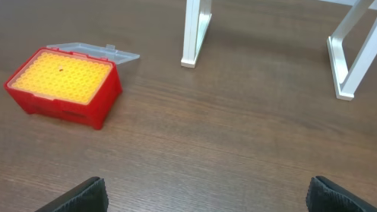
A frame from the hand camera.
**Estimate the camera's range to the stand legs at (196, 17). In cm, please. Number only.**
40.3

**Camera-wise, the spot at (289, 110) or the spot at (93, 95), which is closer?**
spot at (93, 95)

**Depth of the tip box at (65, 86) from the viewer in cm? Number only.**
35.1

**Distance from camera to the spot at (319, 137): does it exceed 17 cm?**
Yes

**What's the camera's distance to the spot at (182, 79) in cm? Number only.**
44.2

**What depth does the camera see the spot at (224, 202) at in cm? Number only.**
31.4

